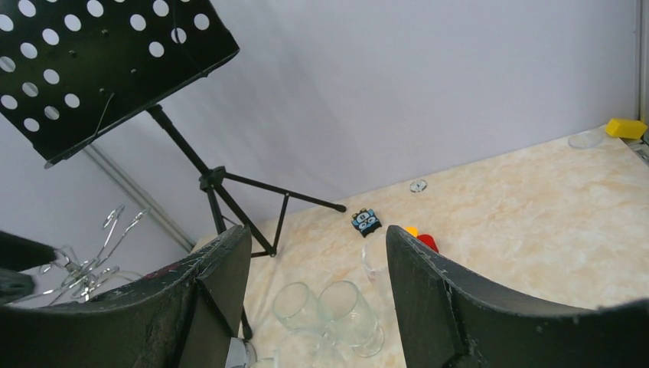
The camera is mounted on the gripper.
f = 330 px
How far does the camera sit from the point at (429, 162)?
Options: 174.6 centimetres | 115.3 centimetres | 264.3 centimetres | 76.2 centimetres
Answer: 76.2 centimetres
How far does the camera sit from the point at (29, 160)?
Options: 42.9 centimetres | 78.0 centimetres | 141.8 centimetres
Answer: 78.0 centimetres
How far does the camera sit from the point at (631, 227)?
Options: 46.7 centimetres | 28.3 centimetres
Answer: 46.7 centimetres
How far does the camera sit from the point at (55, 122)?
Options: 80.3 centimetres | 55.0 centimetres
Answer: 55.0 centimetres
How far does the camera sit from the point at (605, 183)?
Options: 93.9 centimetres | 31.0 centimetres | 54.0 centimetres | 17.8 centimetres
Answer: 54.0 centimetres
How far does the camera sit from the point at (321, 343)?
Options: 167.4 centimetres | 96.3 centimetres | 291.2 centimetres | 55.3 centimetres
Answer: 55.3 centimetres
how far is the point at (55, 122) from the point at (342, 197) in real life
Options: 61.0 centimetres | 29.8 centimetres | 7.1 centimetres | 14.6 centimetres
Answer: 61.0 centimetres
